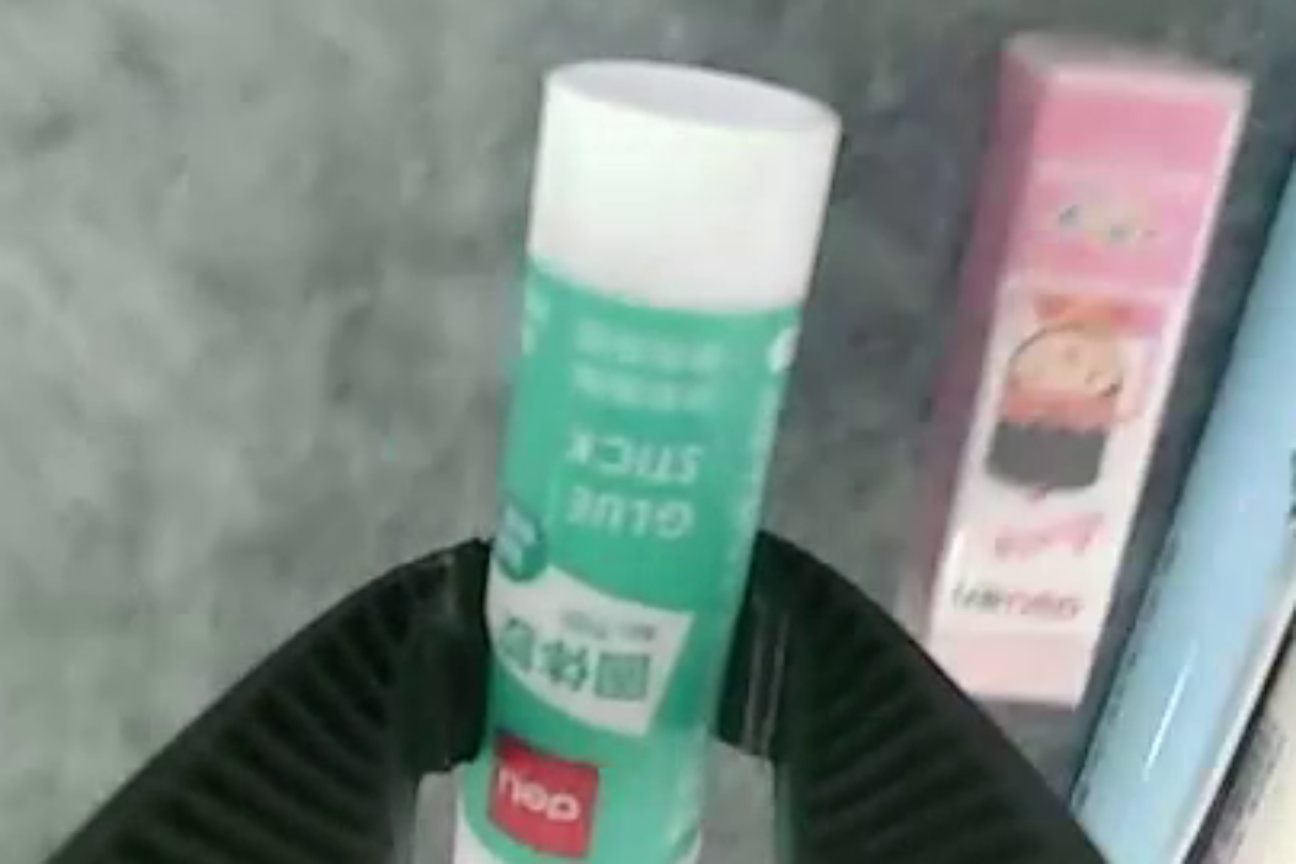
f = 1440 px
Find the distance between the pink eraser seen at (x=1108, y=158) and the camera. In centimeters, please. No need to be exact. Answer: I'd say 12 centimeters.
